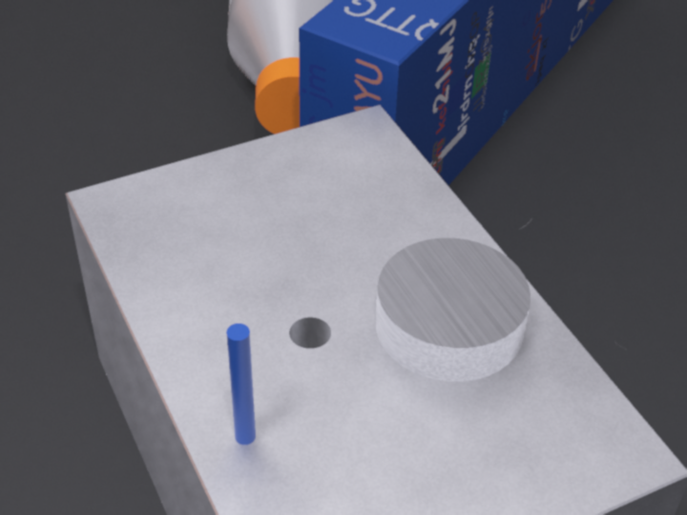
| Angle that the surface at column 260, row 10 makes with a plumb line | 48° |
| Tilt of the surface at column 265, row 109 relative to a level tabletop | 90° |
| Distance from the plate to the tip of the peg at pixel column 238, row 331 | 4 cm |
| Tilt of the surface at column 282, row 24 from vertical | 62° |
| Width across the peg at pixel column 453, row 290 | 4 cm |
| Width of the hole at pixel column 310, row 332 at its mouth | 1 cm |
